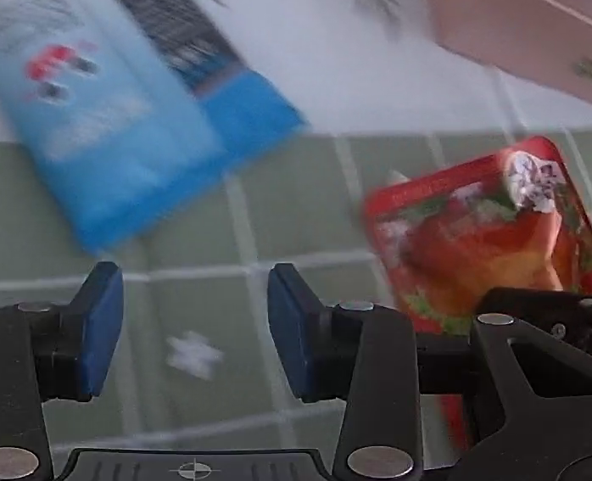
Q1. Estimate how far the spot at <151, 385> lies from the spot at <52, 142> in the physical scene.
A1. 80 millimeters

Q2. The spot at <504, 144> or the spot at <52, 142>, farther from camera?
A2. the spot at <504, 144>

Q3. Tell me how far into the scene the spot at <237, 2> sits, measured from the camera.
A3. 247 millimeters

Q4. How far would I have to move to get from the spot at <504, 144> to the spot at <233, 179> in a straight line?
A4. 135 millimeters

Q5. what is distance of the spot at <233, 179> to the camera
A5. 216 millimeters

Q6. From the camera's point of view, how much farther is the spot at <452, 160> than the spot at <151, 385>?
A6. 83 millimeters

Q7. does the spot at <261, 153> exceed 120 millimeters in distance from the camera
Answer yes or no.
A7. yes

